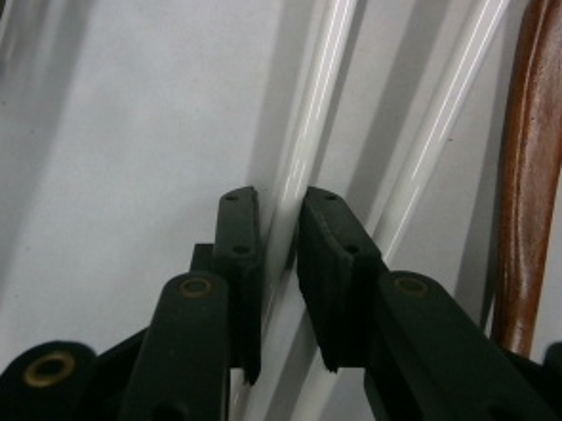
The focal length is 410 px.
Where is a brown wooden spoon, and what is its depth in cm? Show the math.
Position in the image: (536, 143)
Endpoints: (500, 158), (559, 170)
Apparent size = √((559 − 500)² + (170 − 158)²) = 60 px
True size ≈ 1.5 cm
Depth = focal length × true size ÷ apparent size = 410 × 1.5 ÷ 60 = 10.2 cm
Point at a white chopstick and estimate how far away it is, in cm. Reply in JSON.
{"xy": [313, 126], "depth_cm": 11.0}
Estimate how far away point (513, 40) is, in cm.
11.1
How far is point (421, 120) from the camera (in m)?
0.111
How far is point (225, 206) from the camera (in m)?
0.087
